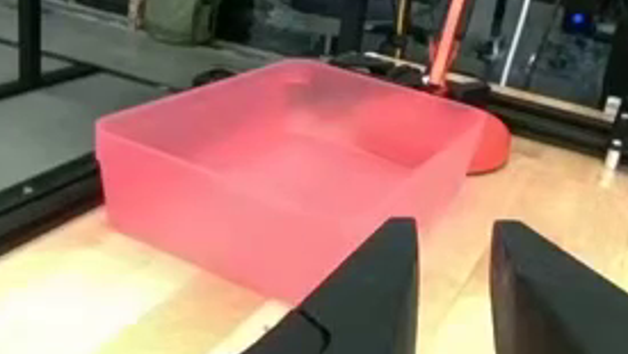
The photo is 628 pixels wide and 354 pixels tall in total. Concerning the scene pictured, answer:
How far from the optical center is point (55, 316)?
400mm

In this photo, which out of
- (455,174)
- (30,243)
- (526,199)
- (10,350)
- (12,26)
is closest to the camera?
(10,350)

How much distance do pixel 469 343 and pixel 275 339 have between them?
0.37 meters

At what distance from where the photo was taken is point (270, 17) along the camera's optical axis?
369.9cm

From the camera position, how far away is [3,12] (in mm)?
4002

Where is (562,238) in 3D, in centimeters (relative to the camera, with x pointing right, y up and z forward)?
(18.9, -4.7, 55.0)

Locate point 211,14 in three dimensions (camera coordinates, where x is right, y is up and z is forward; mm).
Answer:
(-525, 844, 3849)

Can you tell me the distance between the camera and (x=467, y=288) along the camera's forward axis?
1.543ft

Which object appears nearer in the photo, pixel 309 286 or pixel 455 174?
pixel 309 286

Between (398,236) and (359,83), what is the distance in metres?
0.55

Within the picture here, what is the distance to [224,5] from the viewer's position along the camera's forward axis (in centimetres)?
389.7

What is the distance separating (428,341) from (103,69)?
3.35 meters

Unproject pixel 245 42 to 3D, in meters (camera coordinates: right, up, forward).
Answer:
(-0.367, 0.742, 4.064)

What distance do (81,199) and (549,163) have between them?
1.383 ft

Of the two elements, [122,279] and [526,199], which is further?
[526,199]

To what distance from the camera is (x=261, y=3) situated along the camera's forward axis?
12.143 ft

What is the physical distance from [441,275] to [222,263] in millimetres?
141

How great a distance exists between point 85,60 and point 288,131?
3.21 m

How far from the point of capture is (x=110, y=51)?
12.537 ft

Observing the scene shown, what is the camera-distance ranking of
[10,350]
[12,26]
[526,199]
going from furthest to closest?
[12,26] → [526,199] → [10,350]

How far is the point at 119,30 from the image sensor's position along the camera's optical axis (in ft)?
13.81

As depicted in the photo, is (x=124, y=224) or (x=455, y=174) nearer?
(x=124, y=224)

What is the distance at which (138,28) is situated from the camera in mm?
4233
